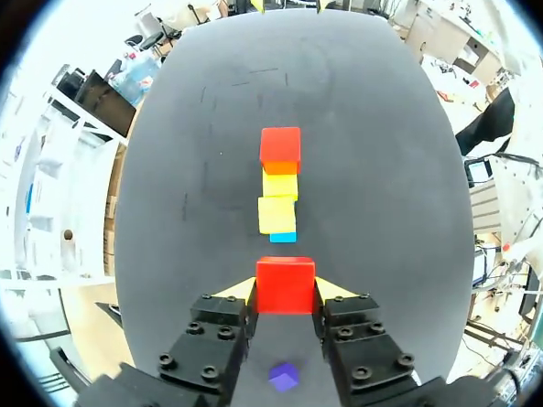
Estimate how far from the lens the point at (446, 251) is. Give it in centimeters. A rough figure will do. Depth: 20 cm.
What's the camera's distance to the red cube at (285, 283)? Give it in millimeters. The camera is 100 mm from the red cube at (285, 283).
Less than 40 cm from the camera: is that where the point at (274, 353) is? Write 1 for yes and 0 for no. 1
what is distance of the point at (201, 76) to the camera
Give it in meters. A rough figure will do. I'd estimate 0.33 m.
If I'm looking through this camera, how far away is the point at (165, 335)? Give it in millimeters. Around 238 mm.
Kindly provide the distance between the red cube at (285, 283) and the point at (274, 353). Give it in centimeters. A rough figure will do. Looks like 21 cm.
